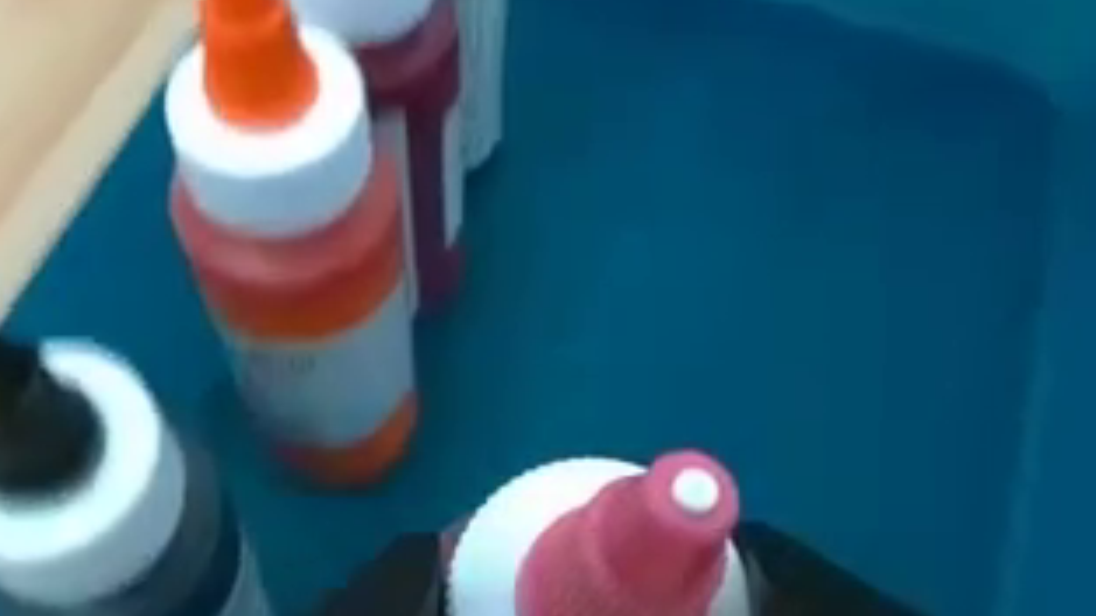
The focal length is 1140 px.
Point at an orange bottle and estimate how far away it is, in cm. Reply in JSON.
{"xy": [281, 197], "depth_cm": 15.2}
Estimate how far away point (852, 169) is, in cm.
28.0
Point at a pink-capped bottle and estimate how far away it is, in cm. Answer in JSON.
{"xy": [600, 593], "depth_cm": 8.5}
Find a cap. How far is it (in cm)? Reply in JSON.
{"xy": [22, 418], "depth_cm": 11.7}
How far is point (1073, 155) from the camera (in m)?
0.282
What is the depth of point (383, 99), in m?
0.184
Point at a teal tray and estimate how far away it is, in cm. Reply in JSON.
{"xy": [873, 190], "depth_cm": 27.6}
